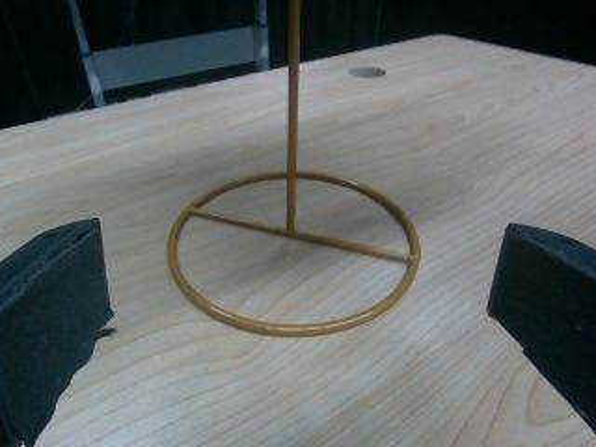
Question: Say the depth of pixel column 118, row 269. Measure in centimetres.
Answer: about 24.0 cm

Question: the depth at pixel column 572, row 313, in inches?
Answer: about 3.0 in

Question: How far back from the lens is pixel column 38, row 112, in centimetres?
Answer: about 138.9 cm

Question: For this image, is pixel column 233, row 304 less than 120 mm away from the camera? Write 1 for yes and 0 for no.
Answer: 0

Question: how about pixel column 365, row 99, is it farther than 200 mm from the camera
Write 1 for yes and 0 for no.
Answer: 1

